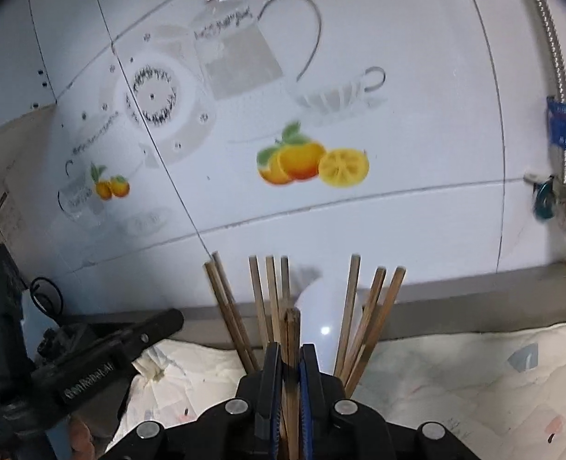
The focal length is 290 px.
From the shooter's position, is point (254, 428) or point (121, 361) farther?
point (121, 361)

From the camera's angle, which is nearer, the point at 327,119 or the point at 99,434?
the point at 327,119

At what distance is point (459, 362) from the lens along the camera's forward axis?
0.26 metres

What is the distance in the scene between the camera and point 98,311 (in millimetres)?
484

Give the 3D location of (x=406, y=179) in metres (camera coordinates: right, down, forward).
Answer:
(0.110, -0.048, 0.238)

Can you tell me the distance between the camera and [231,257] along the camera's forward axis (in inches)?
12.95

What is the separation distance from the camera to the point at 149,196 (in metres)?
0.31

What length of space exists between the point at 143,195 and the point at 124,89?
12.9 cm

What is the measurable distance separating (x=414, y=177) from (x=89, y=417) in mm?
558

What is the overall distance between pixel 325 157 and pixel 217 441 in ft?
0.75

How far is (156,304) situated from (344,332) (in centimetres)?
32.8

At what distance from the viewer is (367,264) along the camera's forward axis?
293 millimetres

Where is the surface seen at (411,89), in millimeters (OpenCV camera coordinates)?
(103, -119, 197)

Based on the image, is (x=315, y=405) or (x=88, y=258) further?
(x=88, y=258)

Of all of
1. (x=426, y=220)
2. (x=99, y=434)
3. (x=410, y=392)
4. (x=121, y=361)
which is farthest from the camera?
(x=99, y=434)

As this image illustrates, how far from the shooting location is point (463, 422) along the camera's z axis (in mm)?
212

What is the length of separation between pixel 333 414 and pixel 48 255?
604 mm

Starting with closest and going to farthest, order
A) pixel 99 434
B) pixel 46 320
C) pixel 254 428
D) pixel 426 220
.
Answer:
pixel 254 428
pixel 426 220
pixel 99 434
pixel 46 320

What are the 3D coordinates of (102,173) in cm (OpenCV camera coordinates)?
(-22.6, -8.0, 30.4)

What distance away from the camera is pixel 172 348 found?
406 millimetres

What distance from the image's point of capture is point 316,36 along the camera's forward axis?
0.19m

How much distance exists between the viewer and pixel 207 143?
26.2 centimetres

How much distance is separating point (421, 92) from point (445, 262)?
6.86 inches
